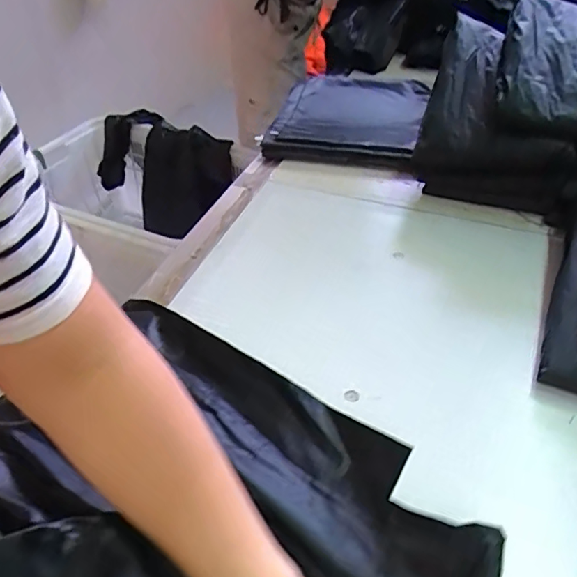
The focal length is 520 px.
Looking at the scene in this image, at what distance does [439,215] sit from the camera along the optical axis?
76.8cm

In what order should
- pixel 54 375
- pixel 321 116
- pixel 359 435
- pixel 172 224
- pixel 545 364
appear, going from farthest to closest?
pixel 172 224 → pixel 321 116 → pixel 545 364 → pixel 359 435 → pixel 54 375

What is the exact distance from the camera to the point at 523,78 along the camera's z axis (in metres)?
0.728

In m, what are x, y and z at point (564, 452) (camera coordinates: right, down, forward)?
(0.250, 0.149, 0.476)

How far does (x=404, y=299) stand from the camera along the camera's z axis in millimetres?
636

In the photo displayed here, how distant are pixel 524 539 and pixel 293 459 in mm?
235

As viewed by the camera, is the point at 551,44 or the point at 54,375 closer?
the point at 54,375

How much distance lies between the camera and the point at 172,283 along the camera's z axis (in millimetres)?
636

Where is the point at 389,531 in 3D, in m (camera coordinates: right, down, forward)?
(0.078, 0.189, 0.407)

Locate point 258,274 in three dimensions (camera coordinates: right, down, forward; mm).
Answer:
(-39, -18, 686)

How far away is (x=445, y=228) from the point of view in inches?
29.34

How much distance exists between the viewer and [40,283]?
0.273 meters

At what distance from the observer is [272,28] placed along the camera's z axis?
148.1cm

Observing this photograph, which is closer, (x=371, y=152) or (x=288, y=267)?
(x=288, y=267)

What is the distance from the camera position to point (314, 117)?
1017 millimetres

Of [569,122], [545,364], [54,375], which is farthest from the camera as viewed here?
[569,122]

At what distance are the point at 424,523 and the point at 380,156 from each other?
0.611 metres

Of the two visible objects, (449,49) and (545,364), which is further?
(449,49)

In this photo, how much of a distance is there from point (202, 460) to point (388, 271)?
0.416 meters

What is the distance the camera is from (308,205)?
0.786 m

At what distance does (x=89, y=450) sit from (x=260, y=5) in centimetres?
146.3

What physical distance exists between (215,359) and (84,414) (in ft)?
0.710

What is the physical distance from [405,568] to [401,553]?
11 mm
